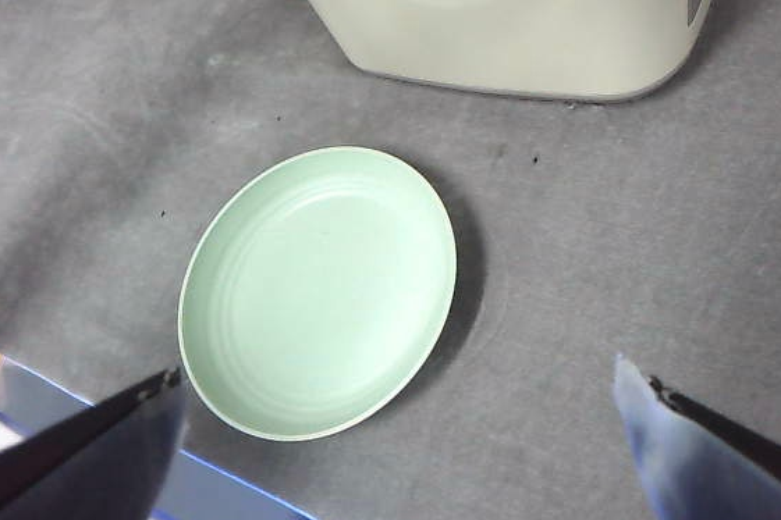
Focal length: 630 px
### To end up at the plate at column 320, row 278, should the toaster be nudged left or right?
Left

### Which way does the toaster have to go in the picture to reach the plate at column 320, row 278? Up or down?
Down

